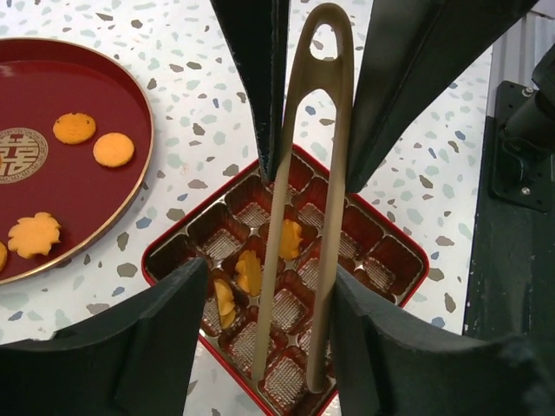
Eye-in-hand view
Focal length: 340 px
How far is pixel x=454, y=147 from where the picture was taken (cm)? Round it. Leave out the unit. 42
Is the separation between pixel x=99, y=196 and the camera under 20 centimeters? no
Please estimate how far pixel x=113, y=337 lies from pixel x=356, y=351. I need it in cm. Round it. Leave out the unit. 6
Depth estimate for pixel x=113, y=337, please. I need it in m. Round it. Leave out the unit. 0.07
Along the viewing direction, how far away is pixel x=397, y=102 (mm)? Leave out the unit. 86
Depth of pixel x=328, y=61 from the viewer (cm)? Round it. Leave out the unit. 11
